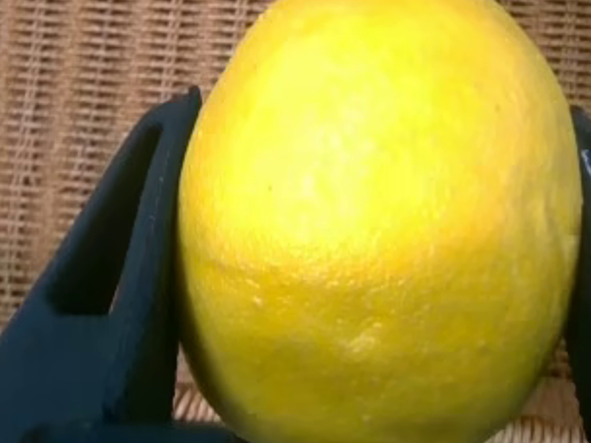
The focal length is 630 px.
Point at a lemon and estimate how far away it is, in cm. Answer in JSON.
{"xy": [378, 222], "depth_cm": 8.4}
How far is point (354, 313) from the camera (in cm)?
8.5
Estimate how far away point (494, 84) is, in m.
0.093
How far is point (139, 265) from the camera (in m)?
0.092
